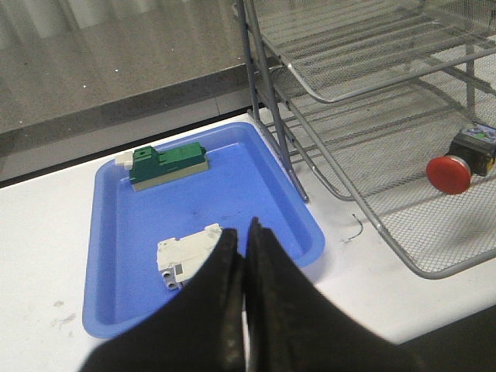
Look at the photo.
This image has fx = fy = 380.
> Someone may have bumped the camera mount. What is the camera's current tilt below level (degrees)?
39 degrees
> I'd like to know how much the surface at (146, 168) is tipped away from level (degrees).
85 degrees
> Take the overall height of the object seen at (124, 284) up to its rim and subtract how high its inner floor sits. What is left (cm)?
2.9 cm
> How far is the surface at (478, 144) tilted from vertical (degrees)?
83 degrees
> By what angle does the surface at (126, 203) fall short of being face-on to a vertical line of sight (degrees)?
1 degree
